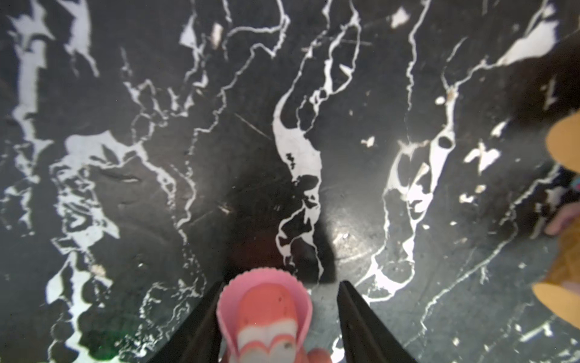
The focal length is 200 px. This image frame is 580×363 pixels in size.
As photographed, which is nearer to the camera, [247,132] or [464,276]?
[247,132]

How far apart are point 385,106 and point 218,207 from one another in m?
0.079

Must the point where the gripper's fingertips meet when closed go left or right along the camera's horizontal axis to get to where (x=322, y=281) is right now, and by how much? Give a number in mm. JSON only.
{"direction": "right", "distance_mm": 19}

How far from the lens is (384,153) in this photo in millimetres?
85

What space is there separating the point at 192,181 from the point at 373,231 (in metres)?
0.083

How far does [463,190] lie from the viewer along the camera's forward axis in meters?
0.093

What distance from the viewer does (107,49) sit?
6.9 cm

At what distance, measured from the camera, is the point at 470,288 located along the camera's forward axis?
10.8cm

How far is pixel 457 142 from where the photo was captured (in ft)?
0.284

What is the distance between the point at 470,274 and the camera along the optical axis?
0.347 feet

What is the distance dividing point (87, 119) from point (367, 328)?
121 mm

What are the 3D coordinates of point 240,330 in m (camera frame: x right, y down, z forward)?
(-0.015, 0.051, 0.072)

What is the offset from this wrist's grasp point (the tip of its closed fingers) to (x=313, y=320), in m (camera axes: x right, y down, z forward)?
(0.016, 0.020, 0.012)

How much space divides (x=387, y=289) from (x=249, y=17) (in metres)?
0.129

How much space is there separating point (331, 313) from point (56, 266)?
0.130 meters

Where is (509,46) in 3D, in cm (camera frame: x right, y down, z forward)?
(8.7, -4.7, 7.8)

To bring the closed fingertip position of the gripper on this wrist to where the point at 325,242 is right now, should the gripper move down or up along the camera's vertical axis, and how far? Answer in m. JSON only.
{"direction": "up", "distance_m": 0.022}

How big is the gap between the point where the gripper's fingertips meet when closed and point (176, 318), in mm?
56

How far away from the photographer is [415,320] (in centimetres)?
11.2

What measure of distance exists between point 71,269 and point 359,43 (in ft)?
0.490

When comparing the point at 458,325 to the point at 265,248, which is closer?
the point at 265,248

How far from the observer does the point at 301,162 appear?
8.4 cm

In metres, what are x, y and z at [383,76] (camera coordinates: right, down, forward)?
(0.038, -0.036, 0.077)

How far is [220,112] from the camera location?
0.077 metres
